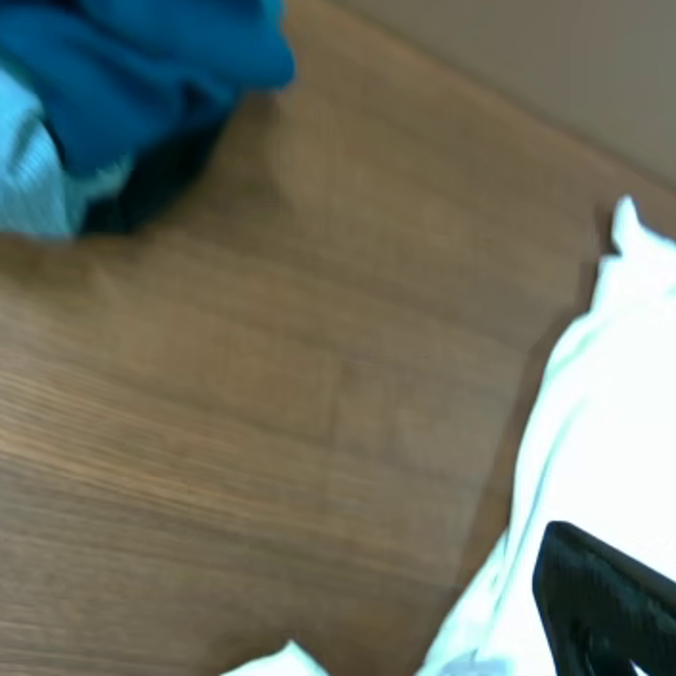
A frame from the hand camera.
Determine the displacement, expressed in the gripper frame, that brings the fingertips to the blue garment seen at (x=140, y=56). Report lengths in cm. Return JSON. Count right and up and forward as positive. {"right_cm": -4.1, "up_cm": 6.3, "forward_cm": 18.7}
